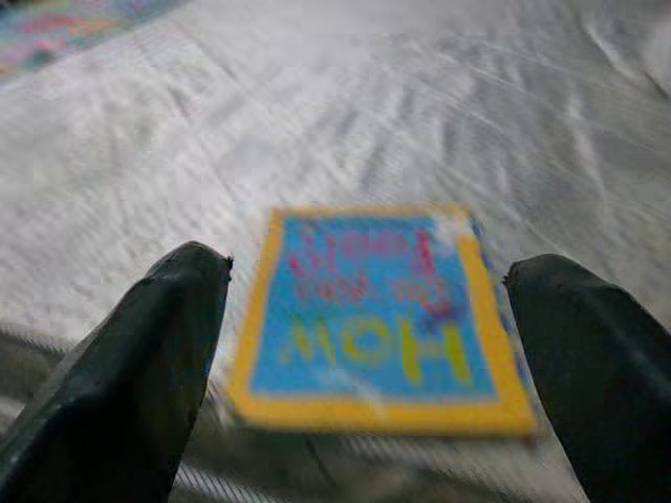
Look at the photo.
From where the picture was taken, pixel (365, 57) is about 685 millimetres away.
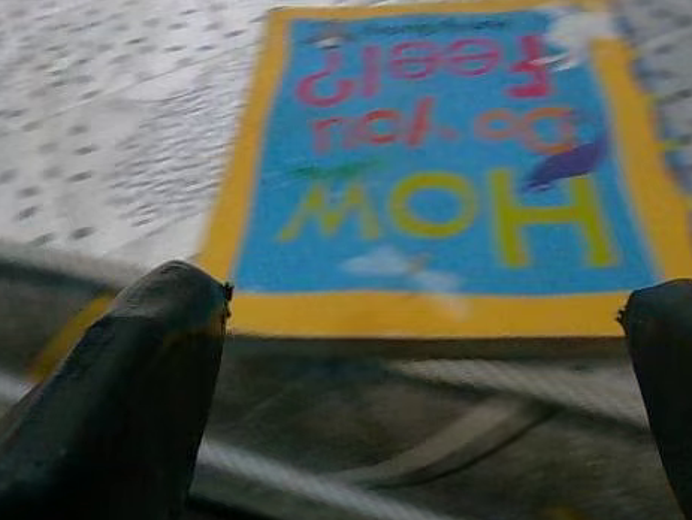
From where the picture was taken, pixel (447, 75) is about 266 millimetres away.
